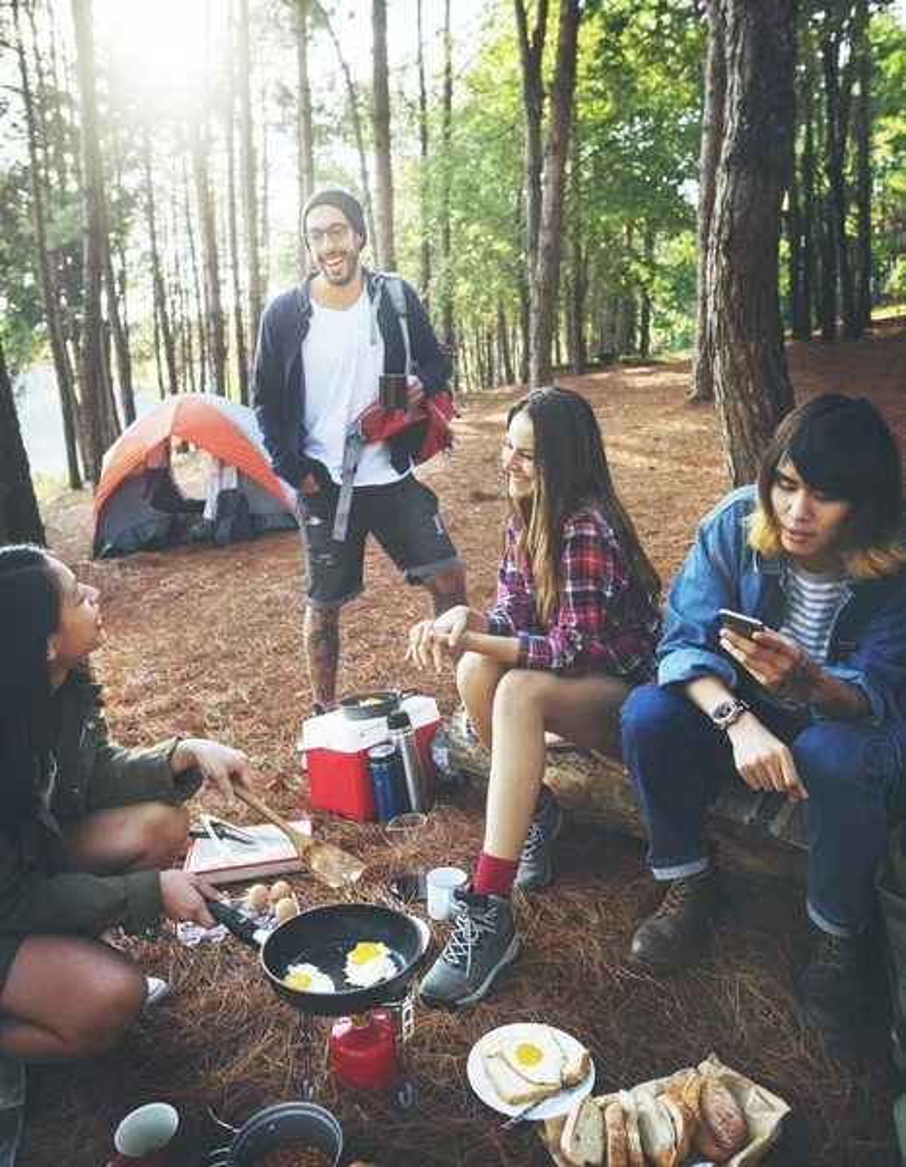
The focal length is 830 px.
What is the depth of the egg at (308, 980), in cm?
192.6
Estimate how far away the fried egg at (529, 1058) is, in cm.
191.5
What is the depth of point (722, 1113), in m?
1.69
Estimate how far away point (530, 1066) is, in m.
1.88
